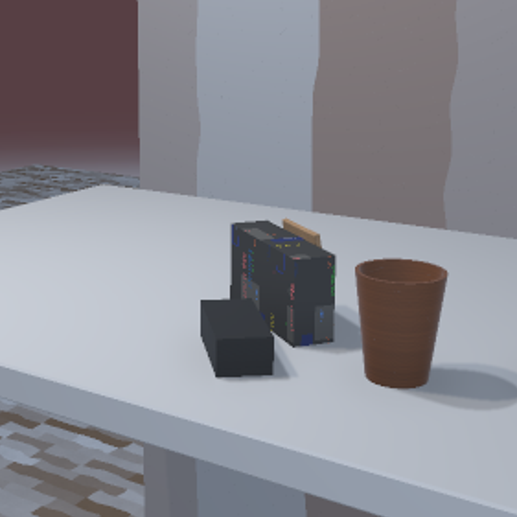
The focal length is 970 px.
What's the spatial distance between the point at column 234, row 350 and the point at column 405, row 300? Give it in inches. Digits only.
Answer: 5.2
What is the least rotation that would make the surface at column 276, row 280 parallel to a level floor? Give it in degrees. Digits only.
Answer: 90
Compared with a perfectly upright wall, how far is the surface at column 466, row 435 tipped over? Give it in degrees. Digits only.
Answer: 90
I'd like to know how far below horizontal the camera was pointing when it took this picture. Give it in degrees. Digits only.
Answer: 15
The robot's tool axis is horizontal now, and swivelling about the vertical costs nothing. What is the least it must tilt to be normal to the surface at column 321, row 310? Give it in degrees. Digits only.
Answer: 0
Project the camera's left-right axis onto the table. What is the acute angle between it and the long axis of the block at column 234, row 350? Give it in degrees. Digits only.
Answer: 79
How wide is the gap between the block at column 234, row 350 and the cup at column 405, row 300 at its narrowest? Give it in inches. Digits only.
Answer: 2.6
